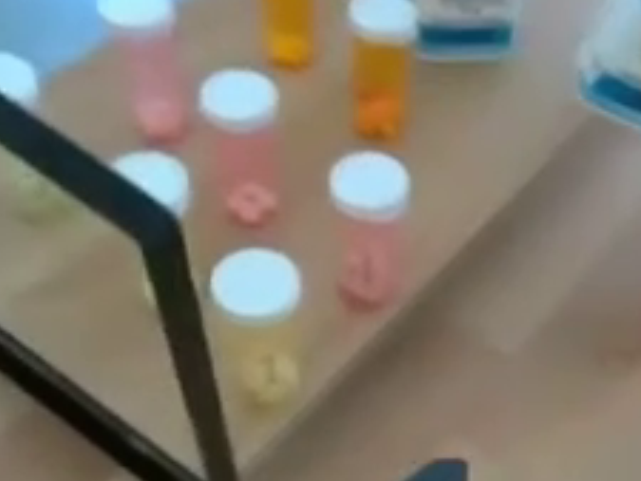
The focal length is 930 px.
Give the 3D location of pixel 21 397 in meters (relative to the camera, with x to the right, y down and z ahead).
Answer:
(-0.118, 0.064, 0.399)

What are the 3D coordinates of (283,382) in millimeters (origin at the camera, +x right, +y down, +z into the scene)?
(-12, 51, 337)

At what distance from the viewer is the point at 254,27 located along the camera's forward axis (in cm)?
48.2

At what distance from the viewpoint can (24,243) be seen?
15.43 inches

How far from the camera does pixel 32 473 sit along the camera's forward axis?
37.6cm

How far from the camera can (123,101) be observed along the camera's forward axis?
1.461 feet

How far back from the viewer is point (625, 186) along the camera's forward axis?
0.484 meters

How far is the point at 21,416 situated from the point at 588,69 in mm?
262

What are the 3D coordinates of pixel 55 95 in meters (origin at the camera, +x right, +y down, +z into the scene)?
(-0.112, -0.062, 0.448)

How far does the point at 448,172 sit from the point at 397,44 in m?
0.061

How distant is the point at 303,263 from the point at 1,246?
0.115 meters

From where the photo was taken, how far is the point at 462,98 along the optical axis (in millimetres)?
452

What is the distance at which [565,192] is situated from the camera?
0.479 m

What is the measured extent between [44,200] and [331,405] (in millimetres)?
140

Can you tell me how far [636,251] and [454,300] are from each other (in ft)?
0.334

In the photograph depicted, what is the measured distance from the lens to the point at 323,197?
0.411m

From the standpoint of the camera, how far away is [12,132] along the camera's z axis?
0.235 metres

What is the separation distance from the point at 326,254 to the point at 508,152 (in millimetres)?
104
